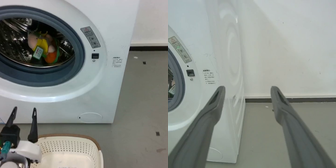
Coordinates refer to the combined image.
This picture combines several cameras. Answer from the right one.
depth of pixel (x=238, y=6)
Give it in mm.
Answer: Approx. 689 mm
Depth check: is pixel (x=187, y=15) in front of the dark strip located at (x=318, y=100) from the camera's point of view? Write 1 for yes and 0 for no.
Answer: 1
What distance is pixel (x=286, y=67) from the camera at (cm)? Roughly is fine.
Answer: Approx. 85 cm
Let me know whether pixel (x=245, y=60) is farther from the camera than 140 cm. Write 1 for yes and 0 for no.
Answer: 0
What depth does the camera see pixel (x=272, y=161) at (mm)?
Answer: Approx. 569 mm
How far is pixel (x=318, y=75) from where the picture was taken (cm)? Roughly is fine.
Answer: Approx. 87 cm
